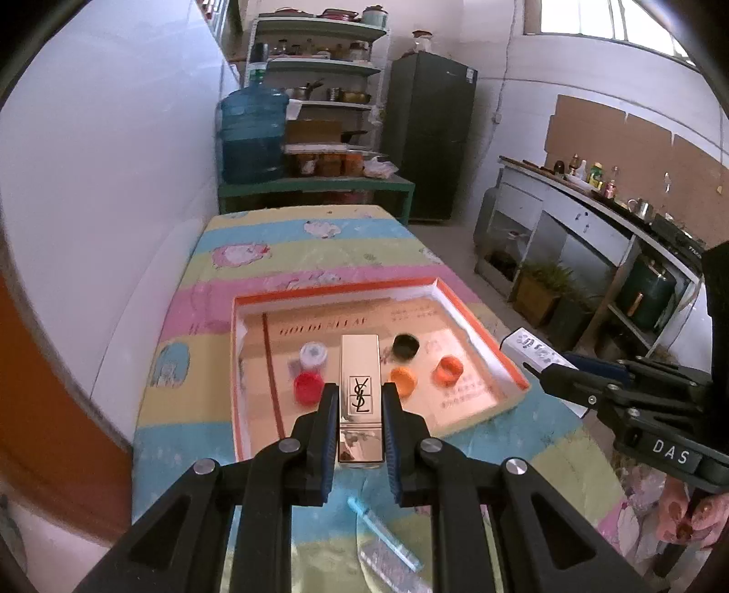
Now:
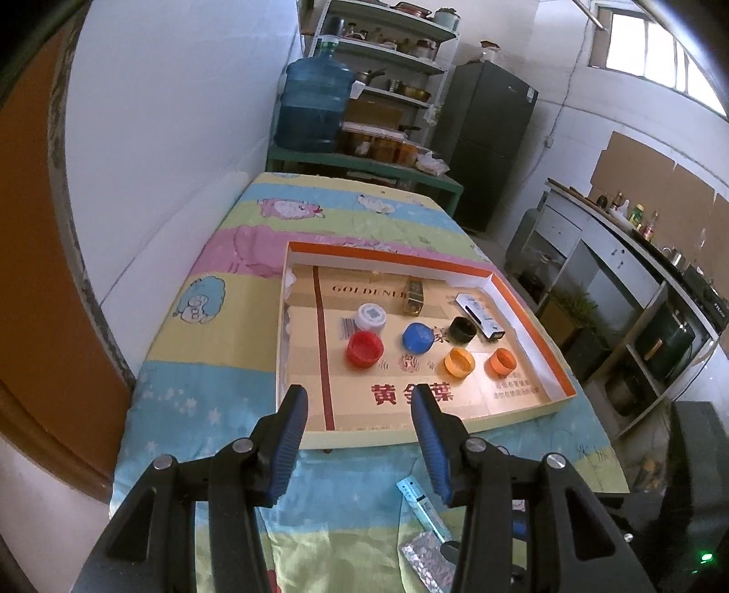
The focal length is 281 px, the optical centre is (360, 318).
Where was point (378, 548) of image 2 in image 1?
[340, 555]
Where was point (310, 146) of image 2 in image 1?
[257, 176]
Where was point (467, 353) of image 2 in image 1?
[410, 370]
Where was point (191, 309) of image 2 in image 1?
[164, 377]
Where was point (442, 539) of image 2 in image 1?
[391, 544]
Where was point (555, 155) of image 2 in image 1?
[505, 130]
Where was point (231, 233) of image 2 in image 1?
[188, 293]
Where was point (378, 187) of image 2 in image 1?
[324, 208]
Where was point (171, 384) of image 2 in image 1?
[160, 444]
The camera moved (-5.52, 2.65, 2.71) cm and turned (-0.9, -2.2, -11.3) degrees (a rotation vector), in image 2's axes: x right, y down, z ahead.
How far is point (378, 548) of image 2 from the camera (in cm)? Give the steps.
Same point in image 1: (340, 555)
Lens distortion: too large to triangulate
Estimated depth ~ 13.2 cm
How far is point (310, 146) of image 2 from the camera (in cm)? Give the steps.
Same point in image 1: (257, 176)
Lens distortion: too large to triangulate
Estimated depth ~ 89.4 cm
